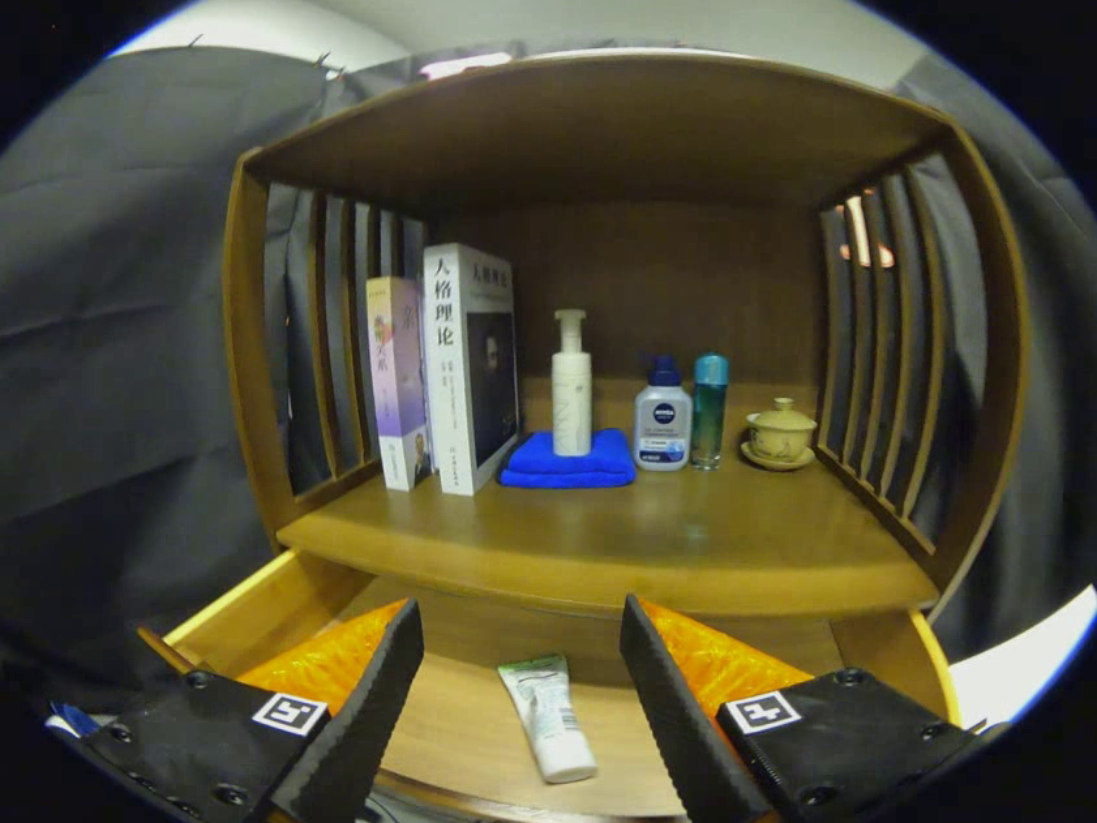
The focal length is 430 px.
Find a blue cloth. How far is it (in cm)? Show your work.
Position in the image: (540, 470)
Edge pixels: (508, 460), (631, 458)
Size in the image = √((631 - 508)² + (460 - 458)²) = 123 px
Real size ≈ 12.2 cm
Distance from the camera = focal length × real size / size in the image = 430 × 12.2 / 123 = 42.7 cm
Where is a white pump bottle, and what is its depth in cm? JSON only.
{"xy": [569, 363], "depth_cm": 44.2}
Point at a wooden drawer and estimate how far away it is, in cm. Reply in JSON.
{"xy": [239, 637], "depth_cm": 23.8}
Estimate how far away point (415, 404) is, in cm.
41.4
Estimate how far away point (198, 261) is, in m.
0.634
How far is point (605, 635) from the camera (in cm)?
33.4
